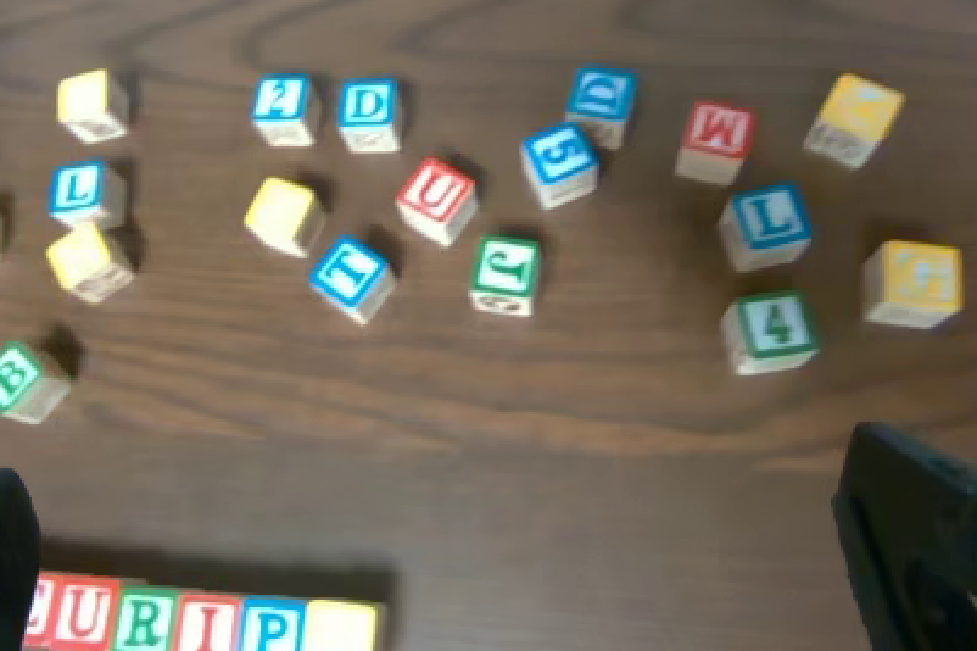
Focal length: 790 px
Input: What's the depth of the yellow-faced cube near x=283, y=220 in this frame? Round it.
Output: 42 cm
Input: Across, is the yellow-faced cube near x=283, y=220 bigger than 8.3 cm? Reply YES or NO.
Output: NO
